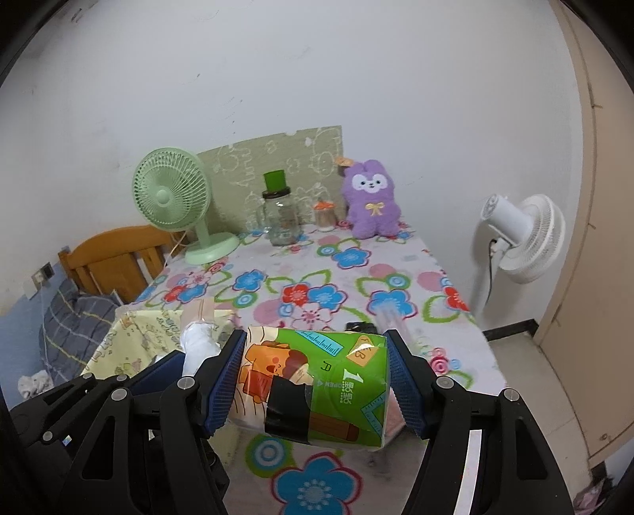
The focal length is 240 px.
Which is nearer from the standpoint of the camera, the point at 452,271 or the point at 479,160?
the point at 479,160

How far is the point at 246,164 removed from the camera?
0.649 m

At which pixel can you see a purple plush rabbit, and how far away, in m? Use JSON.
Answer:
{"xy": [371, 198], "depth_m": 0.567}

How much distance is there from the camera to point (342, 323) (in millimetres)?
358

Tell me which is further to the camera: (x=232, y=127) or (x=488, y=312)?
(x=488, y=312)

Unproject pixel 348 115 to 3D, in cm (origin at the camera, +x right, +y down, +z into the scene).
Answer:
(9.2, -43.0, 56.7)

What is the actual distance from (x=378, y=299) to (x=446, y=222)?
19.85 inches

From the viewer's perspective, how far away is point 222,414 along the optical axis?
0.248 feet

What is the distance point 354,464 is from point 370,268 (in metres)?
0.361

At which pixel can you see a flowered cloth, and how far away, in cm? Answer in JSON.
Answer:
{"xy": [317, 293], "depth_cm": 43.0}

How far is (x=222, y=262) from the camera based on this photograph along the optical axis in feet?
1.965

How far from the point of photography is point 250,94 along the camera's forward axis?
1.764 ft

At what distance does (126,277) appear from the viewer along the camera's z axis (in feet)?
2.759

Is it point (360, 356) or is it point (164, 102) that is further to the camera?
point (164, 102)

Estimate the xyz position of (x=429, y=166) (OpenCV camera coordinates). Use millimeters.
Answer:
(344, -313, 625)

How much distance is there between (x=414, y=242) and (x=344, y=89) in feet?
1.488

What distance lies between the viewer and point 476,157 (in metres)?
0.587

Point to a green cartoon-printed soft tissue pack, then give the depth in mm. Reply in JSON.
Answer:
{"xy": [317, 380], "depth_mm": 94}

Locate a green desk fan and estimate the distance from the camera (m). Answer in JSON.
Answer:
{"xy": [174, 202], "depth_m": 0.479}

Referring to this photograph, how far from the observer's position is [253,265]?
1.832 ft

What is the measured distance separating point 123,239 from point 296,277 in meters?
0.782
